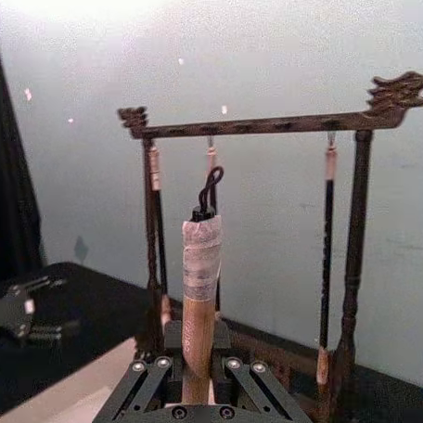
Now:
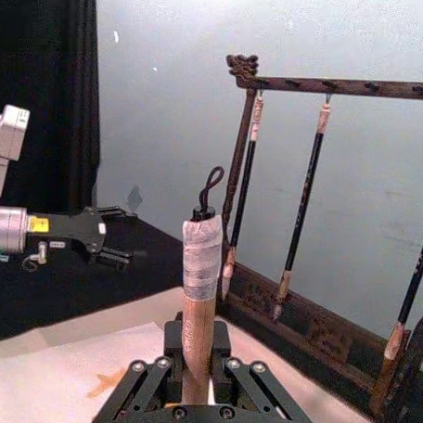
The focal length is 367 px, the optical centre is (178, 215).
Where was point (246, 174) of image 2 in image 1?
[159, 224]
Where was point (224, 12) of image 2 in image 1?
[121, 58]
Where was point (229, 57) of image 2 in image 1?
[120, 111]
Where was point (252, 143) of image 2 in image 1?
[157, 192]
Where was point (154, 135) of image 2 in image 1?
[84, 185]
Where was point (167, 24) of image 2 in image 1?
[72, 76]
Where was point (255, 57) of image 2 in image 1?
[143, 108]
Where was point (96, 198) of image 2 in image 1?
[44, 255]
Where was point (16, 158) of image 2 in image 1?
out of view
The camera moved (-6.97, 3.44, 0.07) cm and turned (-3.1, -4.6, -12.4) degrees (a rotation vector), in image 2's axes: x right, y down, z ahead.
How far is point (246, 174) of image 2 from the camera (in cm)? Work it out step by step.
In image 1: (159, 224)
Lens distortion: small
Without the rotation = (159, 224) rotated by (3.1, 4.6, 12.4) degrees = (189, 203)
Disparity in x = 189 - 246 = -57 px
Pixels from centre = 189 - 178 = 11 px
Depth = (focal length · move right - pixels from centre · move ahead) / disparity = (367 · (-6.97) - 11 · 0.07) / (-57) = (-2557.99 - 0.77) / (-57) = -2558.76 / (-57) = 44.9 cm
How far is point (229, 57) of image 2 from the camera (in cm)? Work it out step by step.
In image 1: (120, 111)
Lens distortion: small
Without the rotation = (120, 111) rotated by (3.1, 4.6, 12.4) degrees = (175, 83)
Disparity in x = 175 - 229 = -54 px
Pixels from centre = 175 - 178 = -3 px
Depth = (focal length · move right - pixels from centre · move ahead) / disparity = (367 · (-6.97) - (-3) · 0.07) / (-54) = (-2557.99 - (-0.21)) / (-54) = -2557.78 / (-54) = 47.4 cm
